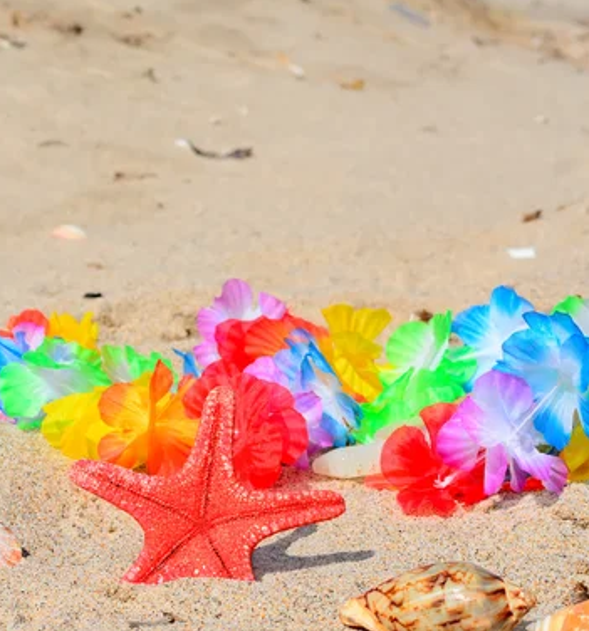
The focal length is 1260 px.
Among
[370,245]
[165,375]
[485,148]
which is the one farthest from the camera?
[485,148]

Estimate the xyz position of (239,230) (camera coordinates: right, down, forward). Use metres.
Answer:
(-0.18, -0.28, 4.22)

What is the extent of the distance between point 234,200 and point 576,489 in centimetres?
229

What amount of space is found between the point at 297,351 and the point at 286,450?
222 mm

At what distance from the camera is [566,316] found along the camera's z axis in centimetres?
241

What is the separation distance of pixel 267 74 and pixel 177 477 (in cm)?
378

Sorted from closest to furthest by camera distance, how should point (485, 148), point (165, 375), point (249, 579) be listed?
point (249, 579) → point (165, 375) → point (485, 148)

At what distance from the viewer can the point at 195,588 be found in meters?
2.19

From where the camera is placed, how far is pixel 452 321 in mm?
2768

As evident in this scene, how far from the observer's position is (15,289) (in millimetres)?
3731

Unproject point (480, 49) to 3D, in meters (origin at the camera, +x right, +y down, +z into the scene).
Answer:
(1.02, -1.46, 6.88)

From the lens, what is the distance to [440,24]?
740 centimetres

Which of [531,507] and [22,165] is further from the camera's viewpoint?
[22,165]

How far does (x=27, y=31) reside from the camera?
18.6 feet

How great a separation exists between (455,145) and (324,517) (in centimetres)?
320

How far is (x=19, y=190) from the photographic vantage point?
4501mm

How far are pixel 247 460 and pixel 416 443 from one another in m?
0.34

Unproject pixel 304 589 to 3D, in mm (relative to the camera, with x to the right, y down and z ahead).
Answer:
(18, 478, 2196)

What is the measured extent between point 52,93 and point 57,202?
92 centimetres

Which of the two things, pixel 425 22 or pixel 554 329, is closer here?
pixel 554 329

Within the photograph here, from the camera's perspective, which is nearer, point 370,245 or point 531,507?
point 531,507

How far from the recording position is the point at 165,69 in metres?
5.60

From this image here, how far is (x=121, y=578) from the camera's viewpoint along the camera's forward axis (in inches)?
88.2
